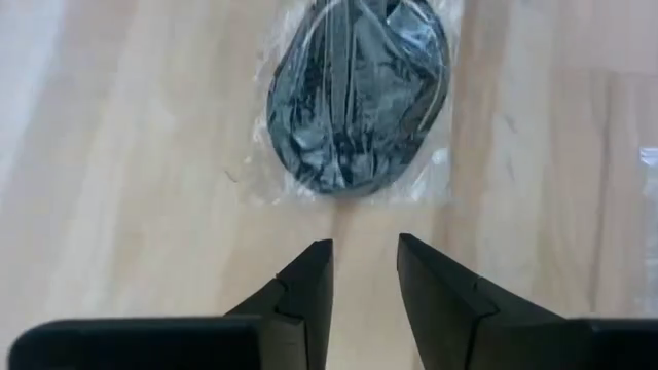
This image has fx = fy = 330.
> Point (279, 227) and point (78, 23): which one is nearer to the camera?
point (279, 227)
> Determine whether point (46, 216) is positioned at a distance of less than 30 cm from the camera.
yes
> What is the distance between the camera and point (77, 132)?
It's roughly 18.5 cm from the lens.
